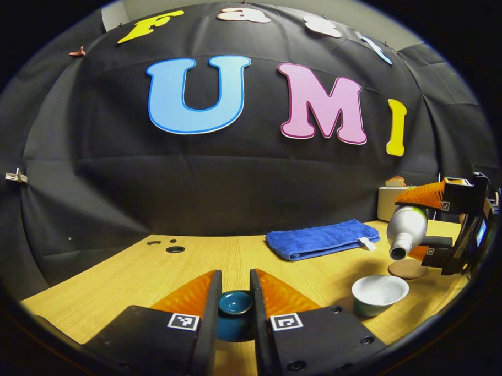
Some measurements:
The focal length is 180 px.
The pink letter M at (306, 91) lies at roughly 448 millimeters from the camera.
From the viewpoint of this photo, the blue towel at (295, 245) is 402 millimeters away.
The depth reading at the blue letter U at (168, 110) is 429 millimeters.
